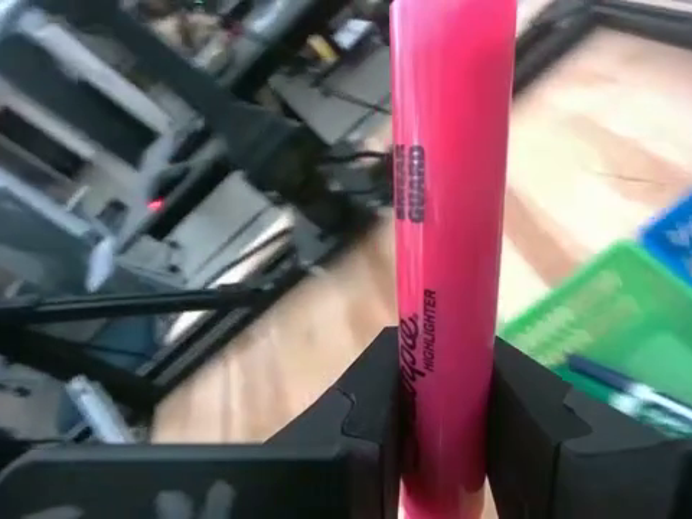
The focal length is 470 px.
Q: Please identify which of the point at x=71, y=58 and the point at x=232, y=479 is nearest the camera. Reply in plain English.
A: The point at x=232, y=479, I think.
Q: Checking: how far is the point at x=67, y=146 from my camera right now? Reply in plain English.
A: The camera is 4.167 m from the point at x=67, y=146.
Q: Check whether the distance from the camera to the point at x=199, y=436 is below 0.4 m. Reply YES or NO.
A: NO
Q: Depth estimate for the point at x=182, y=165, please. Reply in plain English.
A: Looks like 1.006 m.
Q: I want to know how far the point at x=185, y=353 is from the camera. Reply in plain English.
A: Approximately 0.647 m.
